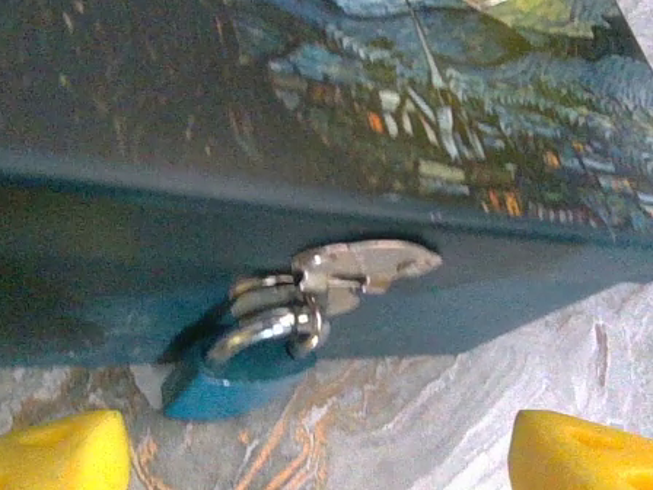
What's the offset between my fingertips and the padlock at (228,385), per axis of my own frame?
Left by 1.6 centimeters; up by 0.1 centimeters; forward by 1.2 centimeters

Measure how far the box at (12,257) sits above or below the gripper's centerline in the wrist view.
Up by 4.0 centimeters

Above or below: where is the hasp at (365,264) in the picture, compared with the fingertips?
Above

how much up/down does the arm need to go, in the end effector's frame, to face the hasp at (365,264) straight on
Up by 3.3 centimeters

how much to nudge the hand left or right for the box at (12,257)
Left by 3.6 centimeters

